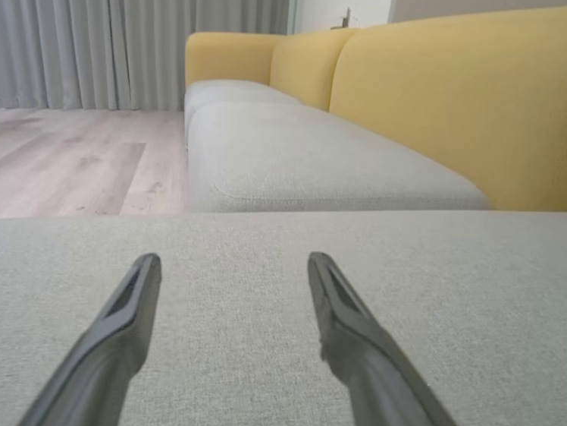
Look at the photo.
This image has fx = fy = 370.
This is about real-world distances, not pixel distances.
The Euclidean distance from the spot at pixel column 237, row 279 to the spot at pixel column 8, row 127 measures 2906 millimeters.
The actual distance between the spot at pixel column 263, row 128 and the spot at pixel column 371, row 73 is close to 544 millimeters.
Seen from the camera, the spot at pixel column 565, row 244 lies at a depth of 431 millimeters.
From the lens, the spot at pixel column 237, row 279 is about 299 millimeters away.
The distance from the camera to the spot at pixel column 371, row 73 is 1334 millimeters.
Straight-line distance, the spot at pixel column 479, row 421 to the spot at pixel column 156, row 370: 183 millimeters.
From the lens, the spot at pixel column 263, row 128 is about 998 millimeters away.
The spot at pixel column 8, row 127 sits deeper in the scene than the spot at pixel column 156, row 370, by 2189 millimeters.
